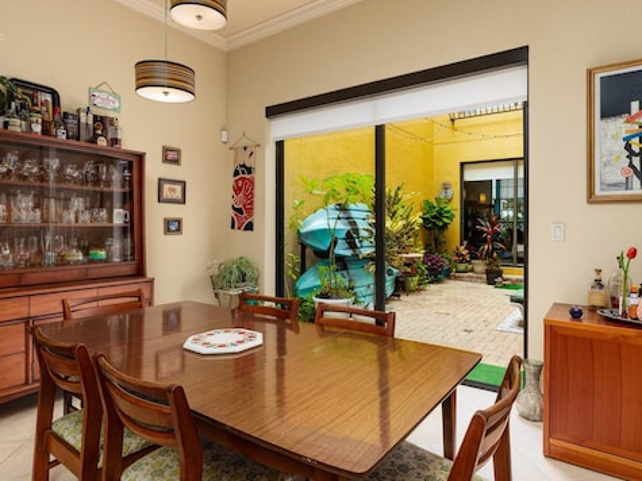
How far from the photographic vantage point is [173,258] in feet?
13.5

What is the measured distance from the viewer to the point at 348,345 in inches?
69.0

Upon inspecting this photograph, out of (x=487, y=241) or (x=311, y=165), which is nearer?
(x=311, y=165)

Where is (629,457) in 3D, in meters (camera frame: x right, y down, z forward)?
(1.51, 1.06, 1.93)

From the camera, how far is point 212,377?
1410 millimetres

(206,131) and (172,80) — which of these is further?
(206,131)

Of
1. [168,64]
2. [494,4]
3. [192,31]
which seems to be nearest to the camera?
[168,64]

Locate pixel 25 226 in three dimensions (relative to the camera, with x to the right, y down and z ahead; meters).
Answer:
(-2.12, -0.11, 3.05)

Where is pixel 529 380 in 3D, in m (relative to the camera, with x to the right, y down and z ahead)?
(1.34, 0.90, 2.57)

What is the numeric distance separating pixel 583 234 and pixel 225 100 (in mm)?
3729

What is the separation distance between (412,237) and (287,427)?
4.28m

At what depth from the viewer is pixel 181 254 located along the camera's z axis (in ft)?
13.7

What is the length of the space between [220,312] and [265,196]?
2031 mm

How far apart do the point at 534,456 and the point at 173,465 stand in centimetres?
189

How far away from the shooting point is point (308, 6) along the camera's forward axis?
3.67 meters

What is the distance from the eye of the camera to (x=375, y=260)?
12.2ft

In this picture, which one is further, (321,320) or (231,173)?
(231,173)

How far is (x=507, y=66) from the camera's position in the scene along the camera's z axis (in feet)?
8.97

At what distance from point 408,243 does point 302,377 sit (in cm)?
374

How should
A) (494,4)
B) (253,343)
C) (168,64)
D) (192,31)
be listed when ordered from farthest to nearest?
1. (192,31)
2. (494,4)
3. (168,64)
4. (253,343)

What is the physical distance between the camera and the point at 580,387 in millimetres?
2051

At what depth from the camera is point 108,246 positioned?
138 inches

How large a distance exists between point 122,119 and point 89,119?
0.38 meters
